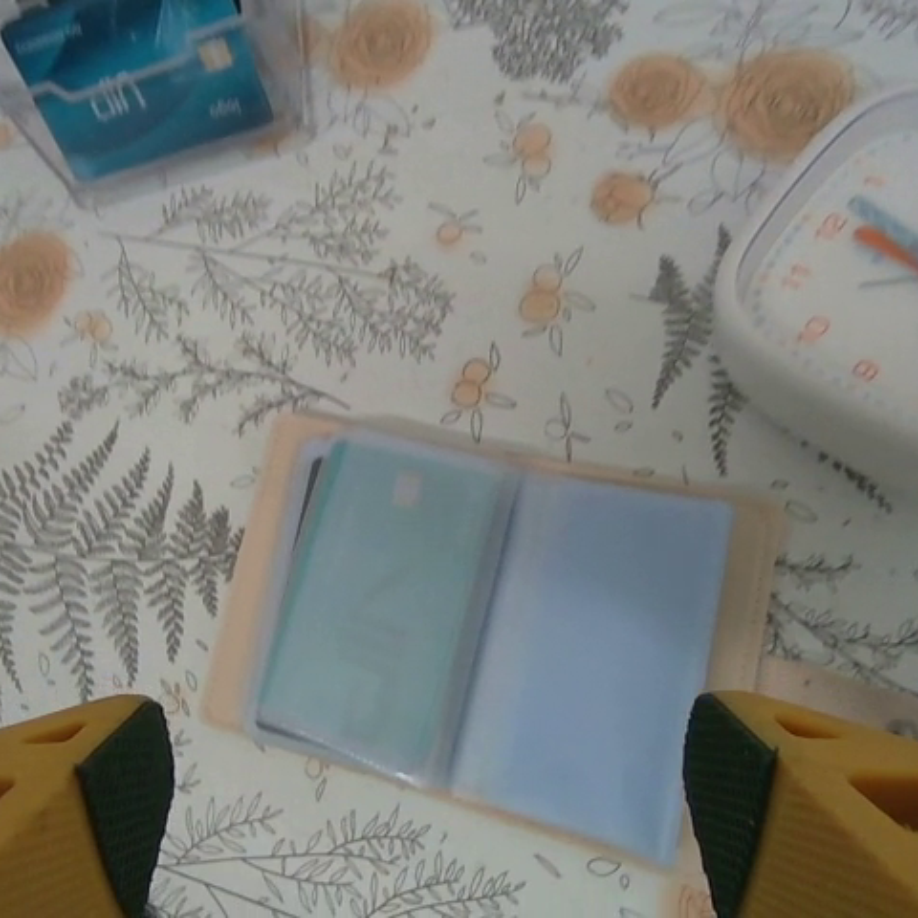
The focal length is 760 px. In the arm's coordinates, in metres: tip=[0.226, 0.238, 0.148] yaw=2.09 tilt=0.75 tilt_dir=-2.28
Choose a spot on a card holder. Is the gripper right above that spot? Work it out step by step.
Card holder: pixel (614, 651)
Spot straight below the gripper: (566, 681)
Gap right in the image ~ 0.013 m
Gap up in the image ~ 0.009 m
Image right, in the arm's axes = (cos(yaw), sin(yaw)) = (cos(2.09), sin(2.09)) = (-0.496, 0.868)
Image up, in the arm's axes = (-sin(yaw), cos(yaw)) = (-0.868, -0.496)
Move = gap right * image right + gap up * image up = 0.013 * (-0.496, 0.868) + 0.009 * (-0.868, -0.496) = (-0.014, 0.007) m
Goal = tip + move = (0.226, 0.238) + (-0.014, 0.007) = (0.212, 0.245) m
Distance to move = sqrt((-0.014)**2 + 0.007**2) = 0.016 m
Lined up (within 0.02 m)? 0.016 < 0.02, so yes
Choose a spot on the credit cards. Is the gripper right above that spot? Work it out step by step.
Credit cards: pixel (375, 612)
Spot straight below the gripper: (566, 681)
Gap right in the image ~ -0.055 m
Gap up in the image ~ 0.020 m
Image right, in the arm's axes = (cos(yaw), sin(yaw)) = (cos(2.09), sin(2.09)) = (-0.496, 0.868)
Image up, in the arm's axes = (-sin(yaw), cos(yaw)) = (-0.868, -0.496)
Move = gap right * image right + gap up * image up = -0.055 * (-0.496, 0.868) + 0.020 * (-0.868, -0.496) = (0.010, -0.058) m
Goal = tip + move = (0.226, 0.238) + (0.010, -0.058) = (0.236, 0.180) m
Distance to move = sqrt(0.010**2 + (-0.058)**2) = 0.059 m
Lined up (within 0.02 m)? 0.059 >= 0.02, so no
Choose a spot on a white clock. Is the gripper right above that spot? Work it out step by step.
White clock: pixel (892, 287)
Spot straight below the gripper: (566, 681)
Gap right in the image ~ 0.088 m
Gap up in the image ~ 0.096 m
Image right, in the arm's axes = (cos(yaw), sin(yaw)) = (cos(2.09), sin(2.09)) = (-0.496, 0.868)
Image up, in the arm's axes = (-sin(yaw), cos(yaw)) = (-0.868, -0.496)
Move = gap right * image right + gap up * image up = 0.088 * (-0.496, 0.868) + 0.096 * (-0.868, -0.496) = (-0.127, 0.029) m
Goal = tip + move = (0.226, 0.238) + (-0.127, 0.029) = (0.099, 0.267) m
Distance to move = sqrt((-0.127)**2 + 0.029**2) = 0.130 m
Lined up (within 0.02 m)? 0.130 >= 0.02, so no
